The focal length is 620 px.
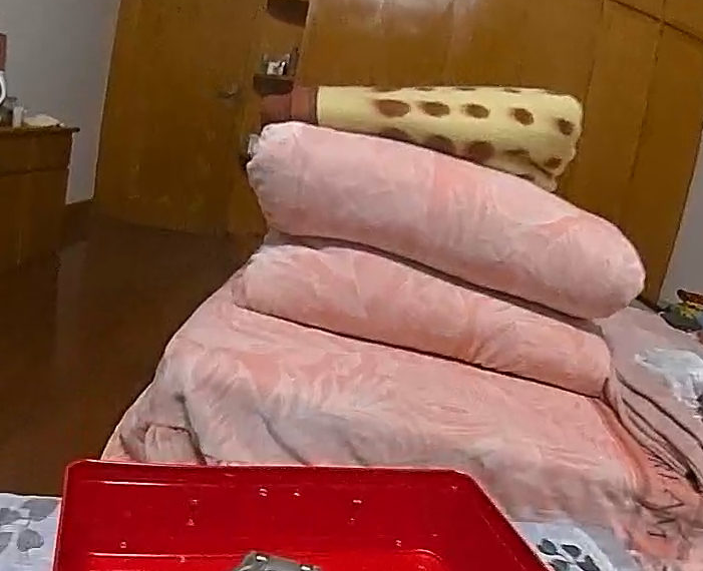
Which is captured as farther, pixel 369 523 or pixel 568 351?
pixel 568 351

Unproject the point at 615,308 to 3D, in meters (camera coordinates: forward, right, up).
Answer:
(0.962, 0.437, -0.016)

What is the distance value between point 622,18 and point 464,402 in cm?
315.2

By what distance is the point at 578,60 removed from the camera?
10.269 ft

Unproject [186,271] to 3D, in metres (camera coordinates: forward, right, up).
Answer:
(2.905, -0.786, 0.080)

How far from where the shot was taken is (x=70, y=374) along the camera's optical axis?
159.9 cm

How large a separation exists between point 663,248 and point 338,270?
302.6 centimetres

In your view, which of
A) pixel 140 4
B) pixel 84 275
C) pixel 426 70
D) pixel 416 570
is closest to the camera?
pixel 416 570

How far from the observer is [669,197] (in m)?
3.261

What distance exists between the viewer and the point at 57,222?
260.6cm

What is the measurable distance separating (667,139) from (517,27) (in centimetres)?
103.5

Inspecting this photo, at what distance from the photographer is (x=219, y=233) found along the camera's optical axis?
151.68 inches

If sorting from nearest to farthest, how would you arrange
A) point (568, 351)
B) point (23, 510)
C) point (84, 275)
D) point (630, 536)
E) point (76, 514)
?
point (76, 514), point (23, 510), point (630, 536), point (568, 351), point (84, 275)

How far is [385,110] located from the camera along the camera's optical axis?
38.00 inches

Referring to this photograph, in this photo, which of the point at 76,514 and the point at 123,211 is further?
the point at 123,211

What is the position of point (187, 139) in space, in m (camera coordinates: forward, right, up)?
(3.742, -0.992, 0.955)

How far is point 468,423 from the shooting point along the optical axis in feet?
2.632

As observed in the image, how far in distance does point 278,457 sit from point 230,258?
2.661 m

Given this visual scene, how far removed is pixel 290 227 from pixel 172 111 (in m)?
3.092

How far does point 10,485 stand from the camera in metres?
1.070

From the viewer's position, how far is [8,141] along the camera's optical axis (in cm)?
203.8

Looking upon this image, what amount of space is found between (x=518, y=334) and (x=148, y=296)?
1825 millimetres

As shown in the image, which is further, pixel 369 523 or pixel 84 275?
pixel 84 275
